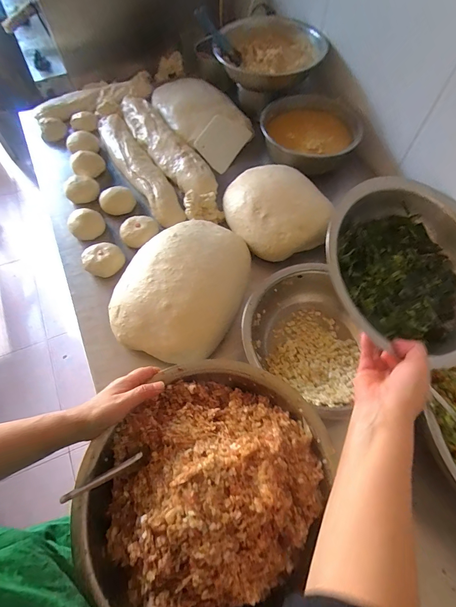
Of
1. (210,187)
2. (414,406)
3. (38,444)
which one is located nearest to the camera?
(414,406)

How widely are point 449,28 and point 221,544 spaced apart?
50.49 inches

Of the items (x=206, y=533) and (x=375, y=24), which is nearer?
(x=206, y=533)

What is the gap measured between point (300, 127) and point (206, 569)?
91.4 centimetres

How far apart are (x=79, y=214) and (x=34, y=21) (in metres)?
0.847

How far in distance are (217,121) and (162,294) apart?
21.12 inches

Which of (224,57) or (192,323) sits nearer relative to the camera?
(192,323)

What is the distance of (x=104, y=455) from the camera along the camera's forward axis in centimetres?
45.0

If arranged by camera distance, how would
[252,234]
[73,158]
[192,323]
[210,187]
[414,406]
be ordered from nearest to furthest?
[414,406], [192,323], [252,234], [210,187], [73,158]

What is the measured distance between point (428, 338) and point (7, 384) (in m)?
1.670

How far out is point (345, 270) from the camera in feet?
1.372

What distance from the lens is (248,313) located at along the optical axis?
0.574 metres

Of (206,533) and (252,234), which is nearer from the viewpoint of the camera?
(206,533)

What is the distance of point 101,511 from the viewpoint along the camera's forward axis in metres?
0.468

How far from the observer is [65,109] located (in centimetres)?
92.2

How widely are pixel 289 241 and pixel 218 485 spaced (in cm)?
46.3

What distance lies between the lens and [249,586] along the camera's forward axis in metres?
0.351

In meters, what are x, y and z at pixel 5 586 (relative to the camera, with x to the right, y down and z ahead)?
(-0.161, 0.205, 0.232)

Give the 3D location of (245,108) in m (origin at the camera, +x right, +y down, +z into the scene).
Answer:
(0.046, -0.510, 0.835)

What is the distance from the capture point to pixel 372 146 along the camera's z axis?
773mm

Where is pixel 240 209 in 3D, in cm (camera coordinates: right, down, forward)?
(2.7, -20.2, 68.9)

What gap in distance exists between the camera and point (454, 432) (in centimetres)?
45.5

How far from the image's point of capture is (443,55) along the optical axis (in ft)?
3.025
